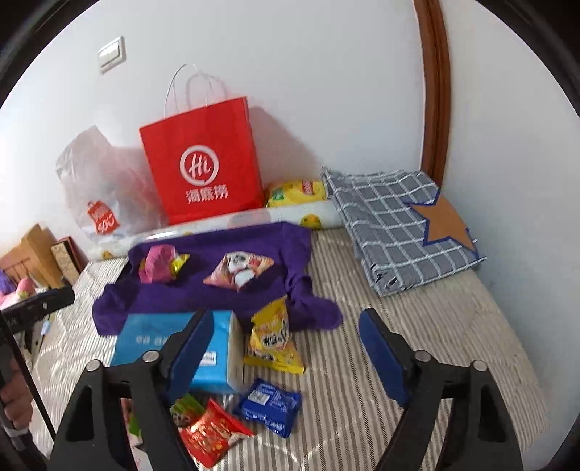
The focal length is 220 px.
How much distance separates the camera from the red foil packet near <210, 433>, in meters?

0.150

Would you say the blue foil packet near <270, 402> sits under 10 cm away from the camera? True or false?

false

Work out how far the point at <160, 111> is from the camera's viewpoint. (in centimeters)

39.4

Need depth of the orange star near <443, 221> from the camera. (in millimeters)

363

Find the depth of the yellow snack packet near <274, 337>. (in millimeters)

202

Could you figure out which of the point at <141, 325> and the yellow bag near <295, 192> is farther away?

yellow bag near <295, 192>

